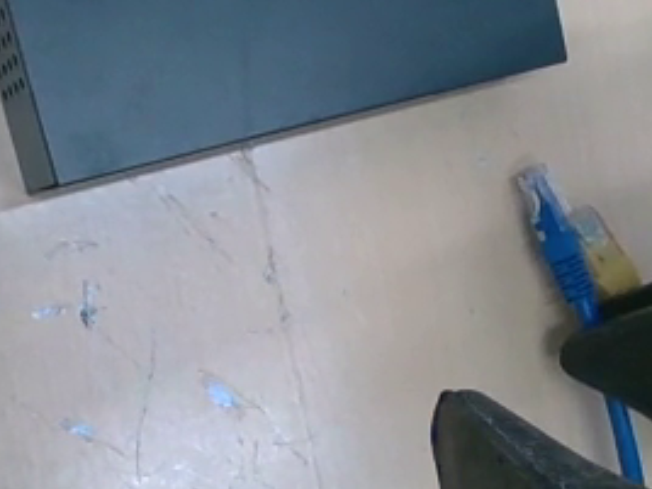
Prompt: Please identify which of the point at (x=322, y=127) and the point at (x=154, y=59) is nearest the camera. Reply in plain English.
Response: The point at (x=154, y=59) is closest.

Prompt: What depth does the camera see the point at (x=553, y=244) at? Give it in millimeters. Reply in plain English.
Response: Looks like 300 mm.

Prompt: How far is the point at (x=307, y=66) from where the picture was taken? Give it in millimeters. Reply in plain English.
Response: Maybe 236 mm.

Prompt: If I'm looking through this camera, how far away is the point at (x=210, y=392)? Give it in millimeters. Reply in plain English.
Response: Estimated at 246 mm.

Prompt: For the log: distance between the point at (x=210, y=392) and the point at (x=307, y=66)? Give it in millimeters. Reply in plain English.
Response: 86 mm or so.

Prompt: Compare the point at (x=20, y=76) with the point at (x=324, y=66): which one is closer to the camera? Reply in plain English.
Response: The point at (x=20, y=76) is closest.

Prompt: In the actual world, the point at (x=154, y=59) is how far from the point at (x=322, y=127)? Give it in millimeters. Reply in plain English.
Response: roughly 62 mm

